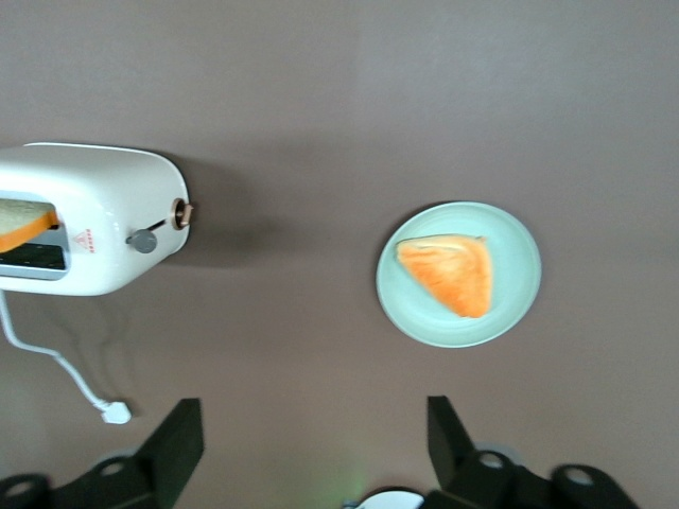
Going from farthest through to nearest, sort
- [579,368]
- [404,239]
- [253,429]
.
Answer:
[253,429], [579,368], [404,239]

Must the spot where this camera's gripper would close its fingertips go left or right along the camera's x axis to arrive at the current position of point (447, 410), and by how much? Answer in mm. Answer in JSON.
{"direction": "right", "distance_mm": 41}

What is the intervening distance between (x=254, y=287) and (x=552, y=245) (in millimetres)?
394

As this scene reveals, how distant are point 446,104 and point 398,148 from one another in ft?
0.238

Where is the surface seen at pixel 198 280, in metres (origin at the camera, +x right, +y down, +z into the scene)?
(-0.201, 0.035, 0.565)

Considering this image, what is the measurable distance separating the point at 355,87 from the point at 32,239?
0.369m

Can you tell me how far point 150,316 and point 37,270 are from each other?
0.202 metres

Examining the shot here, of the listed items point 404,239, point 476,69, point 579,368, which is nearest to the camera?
point 476,69

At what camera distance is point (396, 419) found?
622mm

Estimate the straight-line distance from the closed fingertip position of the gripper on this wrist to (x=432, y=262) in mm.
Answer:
359

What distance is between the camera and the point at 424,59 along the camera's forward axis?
453mm

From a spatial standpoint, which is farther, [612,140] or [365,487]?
[365,487]

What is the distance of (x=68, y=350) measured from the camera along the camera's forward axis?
62.2 cm

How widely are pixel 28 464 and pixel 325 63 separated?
82.8cm

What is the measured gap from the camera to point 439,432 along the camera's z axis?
11.9 cm

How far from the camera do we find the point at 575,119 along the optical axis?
0.462 metres

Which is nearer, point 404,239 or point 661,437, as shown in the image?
point 404,239

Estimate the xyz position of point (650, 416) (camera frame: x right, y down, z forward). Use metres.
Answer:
(0.447, 0.235, 0.590)

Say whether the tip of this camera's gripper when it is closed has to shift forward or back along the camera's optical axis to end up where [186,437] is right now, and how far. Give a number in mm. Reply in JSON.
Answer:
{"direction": "back", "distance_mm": 30}

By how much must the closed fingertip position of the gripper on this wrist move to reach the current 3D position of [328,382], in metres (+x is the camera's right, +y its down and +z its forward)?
(-0.014, 0.135, 0.452)

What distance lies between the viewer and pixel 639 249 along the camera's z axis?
20.00 inches

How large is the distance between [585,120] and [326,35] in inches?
12.13

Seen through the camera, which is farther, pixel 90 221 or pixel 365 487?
pixel 365 487

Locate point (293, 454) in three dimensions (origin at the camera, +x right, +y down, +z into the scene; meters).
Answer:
(-0.082, 0.323, 0.659)

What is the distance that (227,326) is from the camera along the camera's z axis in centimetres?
58.7

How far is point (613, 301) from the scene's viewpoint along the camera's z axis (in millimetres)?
534

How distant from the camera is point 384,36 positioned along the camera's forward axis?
448mm
